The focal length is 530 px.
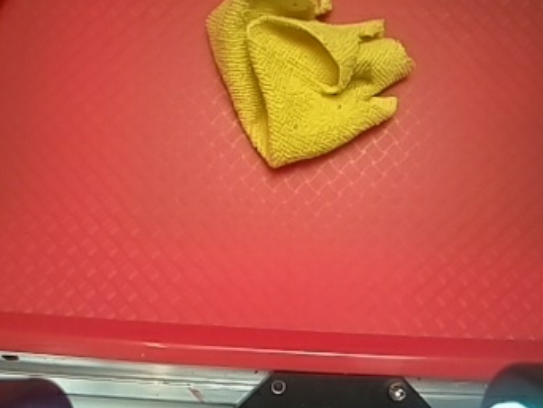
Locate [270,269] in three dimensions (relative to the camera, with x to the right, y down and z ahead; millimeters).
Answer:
(0, 35, 283)

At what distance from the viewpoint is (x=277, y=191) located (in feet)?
0.944

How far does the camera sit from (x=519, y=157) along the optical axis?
0.289 metres

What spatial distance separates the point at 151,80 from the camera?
0.294 metres

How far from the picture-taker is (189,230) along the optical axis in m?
0.285

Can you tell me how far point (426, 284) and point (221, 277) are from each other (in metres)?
0.111

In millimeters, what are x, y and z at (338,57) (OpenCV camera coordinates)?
(35, -75, 272)

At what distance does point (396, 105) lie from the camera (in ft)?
0.936

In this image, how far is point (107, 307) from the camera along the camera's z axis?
281 mm

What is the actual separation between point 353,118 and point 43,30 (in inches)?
7.22

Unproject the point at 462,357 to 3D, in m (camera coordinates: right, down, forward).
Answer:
(0.097, 0.078, 0.262)

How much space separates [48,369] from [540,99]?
313 millimetres

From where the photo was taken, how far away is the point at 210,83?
11.58 inches

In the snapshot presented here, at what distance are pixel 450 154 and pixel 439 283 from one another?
0.232ft

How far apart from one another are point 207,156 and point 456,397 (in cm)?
18.6

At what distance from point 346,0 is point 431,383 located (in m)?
0.215

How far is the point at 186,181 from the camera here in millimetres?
288

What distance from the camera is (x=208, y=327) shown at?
279mm
